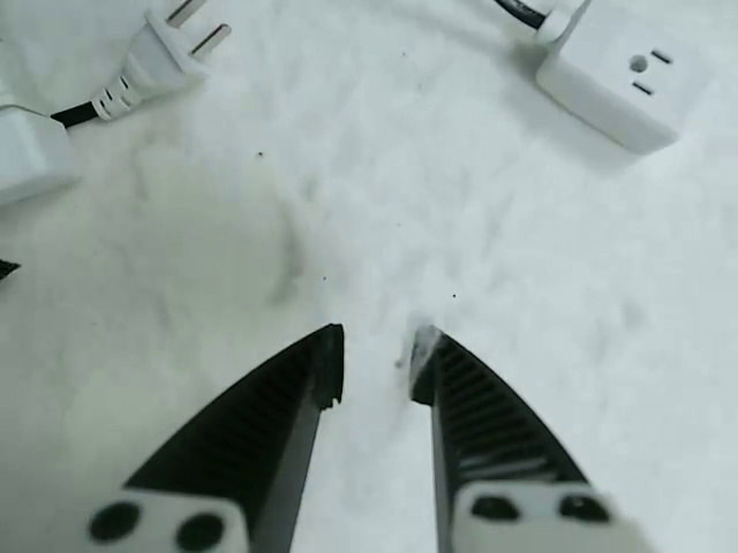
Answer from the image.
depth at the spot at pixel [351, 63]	18.3 cm.
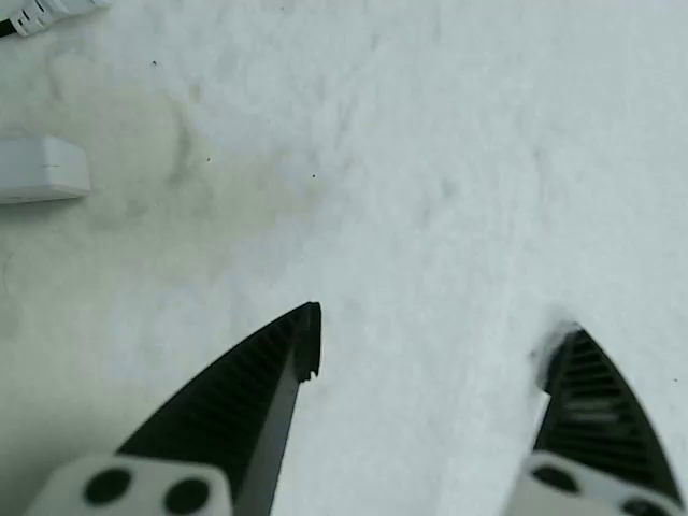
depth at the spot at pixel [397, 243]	21.9 cm.
